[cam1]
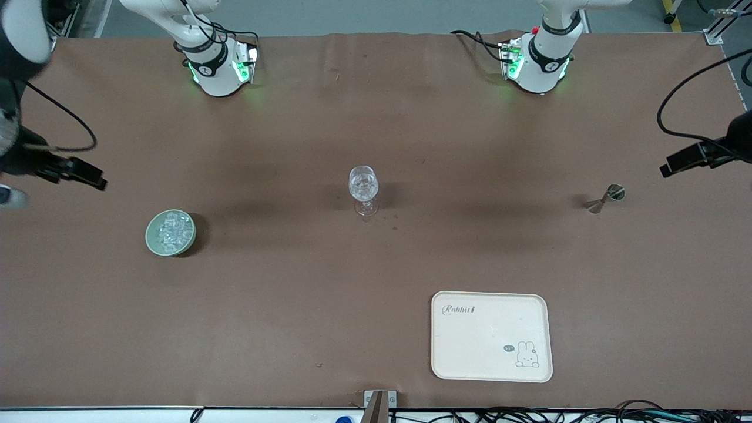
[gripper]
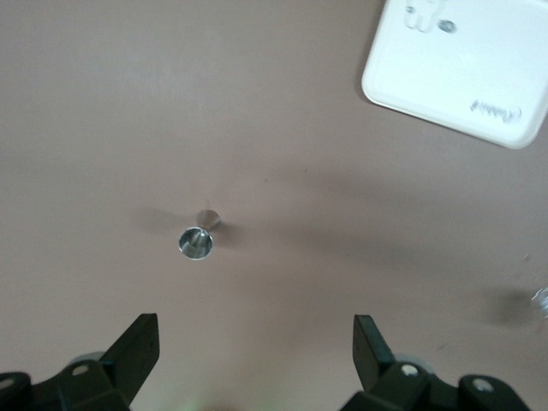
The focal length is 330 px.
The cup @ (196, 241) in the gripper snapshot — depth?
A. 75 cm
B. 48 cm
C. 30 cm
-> B.
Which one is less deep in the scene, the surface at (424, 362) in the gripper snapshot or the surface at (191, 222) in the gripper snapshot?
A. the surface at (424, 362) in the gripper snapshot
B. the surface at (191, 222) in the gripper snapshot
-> B.
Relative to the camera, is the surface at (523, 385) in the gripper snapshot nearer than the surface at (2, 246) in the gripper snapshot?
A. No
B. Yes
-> A.
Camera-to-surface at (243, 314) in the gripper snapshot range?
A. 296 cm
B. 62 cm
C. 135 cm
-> B.
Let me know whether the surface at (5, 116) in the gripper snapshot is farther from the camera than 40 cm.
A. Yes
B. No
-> A.
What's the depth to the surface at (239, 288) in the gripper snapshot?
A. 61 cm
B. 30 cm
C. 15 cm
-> A.
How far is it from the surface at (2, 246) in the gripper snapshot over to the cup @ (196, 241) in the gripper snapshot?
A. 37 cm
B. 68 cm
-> A.
